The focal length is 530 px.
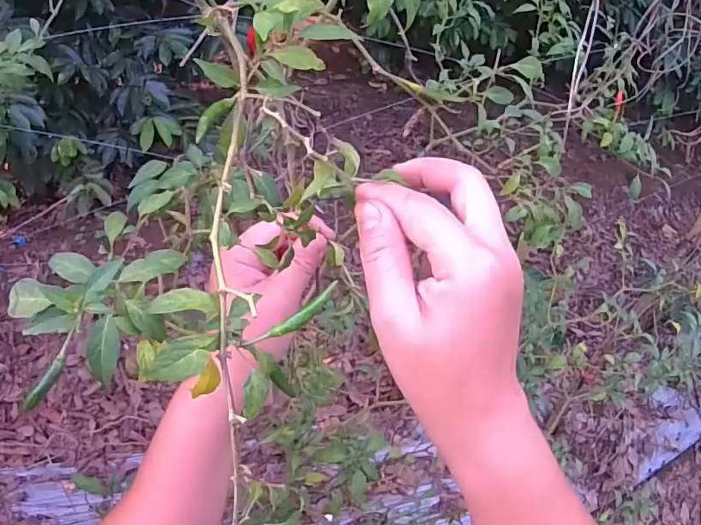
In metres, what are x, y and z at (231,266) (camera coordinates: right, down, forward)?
(-0.076, 0.002, 0.334)

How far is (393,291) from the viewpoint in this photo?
241 millimetres

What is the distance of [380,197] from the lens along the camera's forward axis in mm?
255

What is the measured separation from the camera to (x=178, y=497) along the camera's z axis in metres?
0.311

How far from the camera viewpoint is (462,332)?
229 mm

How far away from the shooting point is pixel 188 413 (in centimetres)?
32.6

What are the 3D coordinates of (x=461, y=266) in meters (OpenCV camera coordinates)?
(0.048, 0.001, 0.226)

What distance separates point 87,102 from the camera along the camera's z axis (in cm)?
198.3

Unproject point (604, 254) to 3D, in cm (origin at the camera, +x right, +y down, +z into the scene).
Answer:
(130.9, -6.6, 250.3)

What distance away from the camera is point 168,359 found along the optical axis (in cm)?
21.8

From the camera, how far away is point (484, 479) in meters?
0.257

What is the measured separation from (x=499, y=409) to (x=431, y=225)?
95mm

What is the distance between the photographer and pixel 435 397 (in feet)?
0.799
